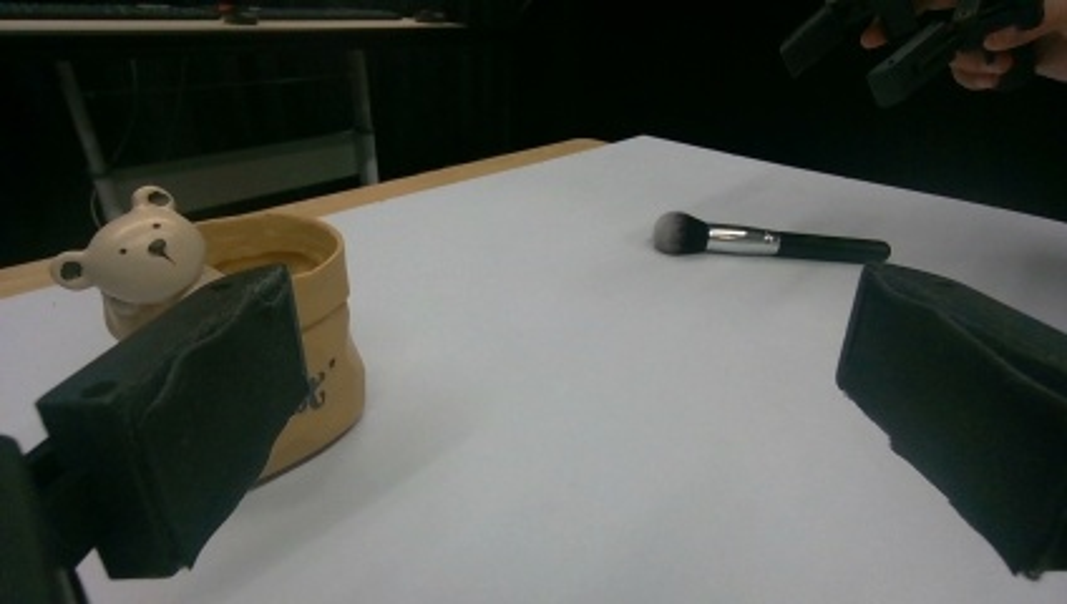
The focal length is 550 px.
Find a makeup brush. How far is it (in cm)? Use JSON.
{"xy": [683, 235], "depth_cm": 38.2}
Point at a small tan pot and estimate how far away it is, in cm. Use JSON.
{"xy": [252, 240], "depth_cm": 21.8}
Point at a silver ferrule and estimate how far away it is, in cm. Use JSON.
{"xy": [731, 240], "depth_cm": 38.7}
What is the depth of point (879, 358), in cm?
7.9
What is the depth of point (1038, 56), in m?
0.36
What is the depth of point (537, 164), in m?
0.59
